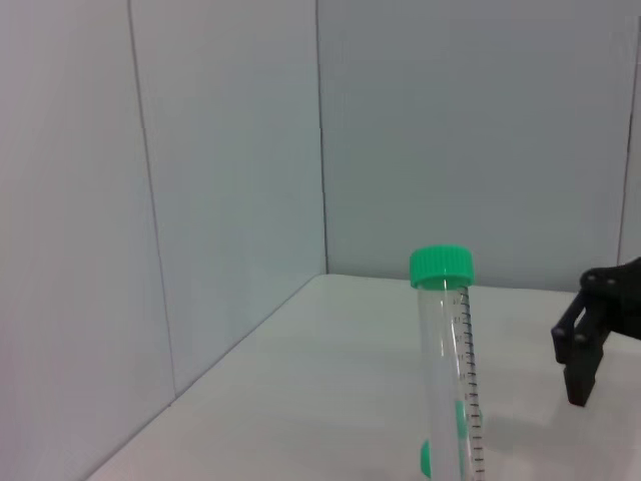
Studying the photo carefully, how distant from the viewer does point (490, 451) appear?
481 millimetres

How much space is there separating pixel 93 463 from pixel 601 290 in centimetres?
39.8

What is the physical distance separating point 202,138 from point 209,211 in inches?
2.86

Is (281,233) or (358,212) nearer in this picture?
(281,233)

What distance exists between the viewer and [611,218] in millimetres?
778

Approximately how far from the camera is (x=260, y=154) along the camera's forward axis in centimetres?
70.1

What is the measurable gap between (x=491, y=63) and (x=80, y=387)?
60.1cm

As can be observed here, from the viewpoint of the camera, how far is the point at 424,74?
79.9cm

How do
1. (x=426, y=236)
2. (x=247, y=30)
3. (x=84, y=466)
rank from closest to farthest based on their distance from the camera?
(x=84, y=466), (x=247, y=30), (x=426, y=236)

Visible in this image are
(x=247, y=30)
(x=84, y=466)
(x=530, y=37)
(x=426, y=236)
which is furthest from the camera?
(x=426, y=236)

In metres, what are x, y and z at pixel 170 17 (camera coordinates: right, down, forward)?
(-0.122, -0.193, 0.525)

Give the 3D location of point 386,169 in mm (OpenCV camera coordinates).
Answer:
(102, -103, 856)

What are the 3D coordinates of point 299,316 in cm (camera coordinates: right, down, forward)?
(-1.7, 9.0, 75.4)

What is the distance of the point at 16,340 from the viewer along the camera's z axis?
0.40 m

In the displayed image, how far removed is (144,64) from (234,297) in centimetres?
27.0

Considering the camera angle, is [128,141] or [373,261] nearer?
[128,141]

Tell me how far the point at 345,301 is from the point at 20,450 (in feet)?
1.50

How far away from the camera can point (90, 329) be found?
46.4 cm

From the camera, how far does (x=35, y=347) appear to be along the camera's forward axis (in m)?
0.42

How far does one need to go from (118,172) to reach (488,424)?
1.201ft

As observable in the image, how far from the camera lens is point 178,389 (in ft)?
1.90

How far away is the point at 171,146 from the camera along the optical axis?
0.54 m

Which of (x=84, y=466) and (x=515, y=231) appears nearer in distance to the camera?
(x=84, y=466)
